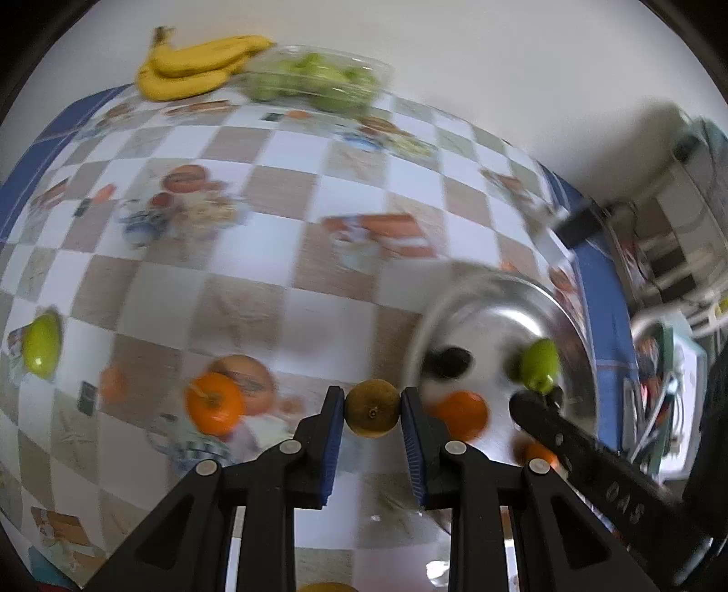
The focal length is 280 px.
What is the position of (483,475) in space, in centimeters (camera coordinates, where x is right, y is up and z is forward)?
(3.0, -4.0, 6.0)

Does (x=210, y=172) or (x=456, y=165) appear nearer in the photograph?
(x=210, y=172)

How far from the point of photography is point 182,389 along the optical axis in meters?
0.155

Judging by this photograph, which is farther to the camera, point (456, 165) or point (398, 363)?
point (456, 165)

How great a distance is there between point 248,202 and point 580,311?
411 mm

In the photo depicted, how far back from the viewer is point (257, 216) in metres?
0.211

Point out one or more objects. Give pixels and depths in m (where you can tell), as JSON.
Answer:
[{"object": "steel bowl", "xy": [492, 292], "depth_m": 0.229}, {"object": "small brown round fruit", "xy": [372, 409], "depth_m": 0.113}, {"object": "green mango", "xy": [42, 346]}]

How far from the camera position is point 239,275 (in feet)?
0.630

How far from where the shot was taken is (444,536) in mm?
167

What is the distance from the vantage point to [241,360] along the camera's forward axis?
17.5cm

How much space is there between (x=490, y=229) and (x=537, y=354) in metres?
0.153

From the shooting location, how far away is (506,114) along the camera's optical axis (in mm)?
344

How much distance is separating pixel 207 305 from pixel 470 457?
0.189 metres

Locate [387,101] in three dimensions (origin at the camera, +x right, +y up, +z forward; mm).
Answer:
(29, 336, 331)

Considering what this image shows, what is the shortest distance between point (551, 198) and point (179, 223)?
0.520 metres

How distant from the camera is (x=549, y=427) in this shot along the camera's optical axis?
11.9 centimetres

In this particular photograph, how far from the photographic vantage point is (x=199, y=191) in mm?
202

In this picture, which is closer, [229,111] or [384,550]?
[384,550]
